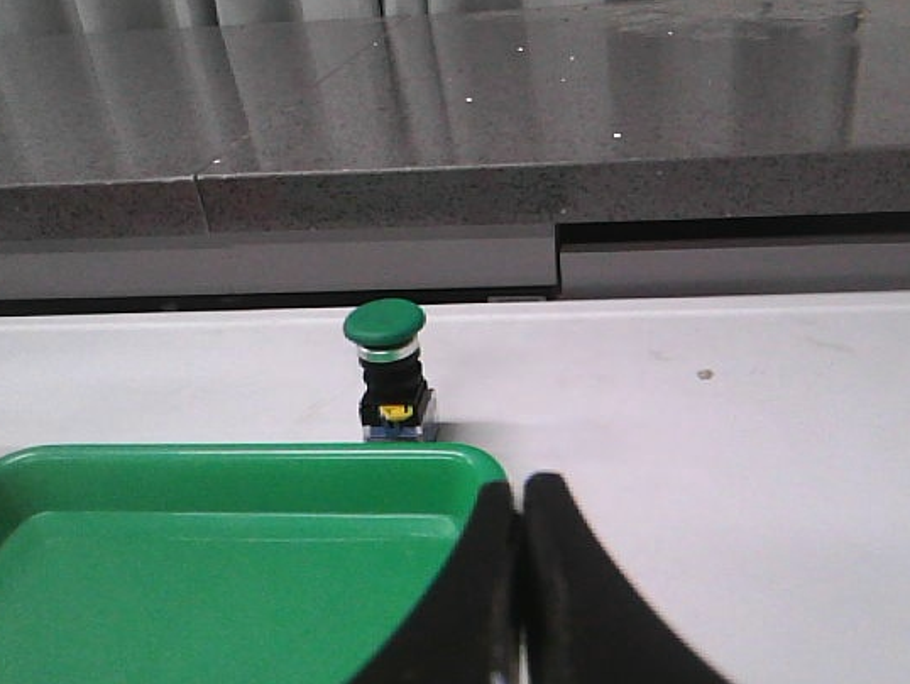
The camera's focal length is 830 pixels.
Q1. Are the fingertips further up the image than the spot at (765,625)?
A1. yes

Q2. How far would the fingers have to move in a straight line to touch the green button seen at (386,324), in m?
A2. 0.275 metres

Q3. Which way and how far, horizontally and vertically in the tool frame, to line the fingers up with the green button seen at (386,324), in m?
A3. left: 0.064 metres, down: 0.068 metres

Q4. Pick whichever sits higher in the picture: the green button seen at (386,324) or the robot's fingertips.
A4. the green button seen at (386,324)

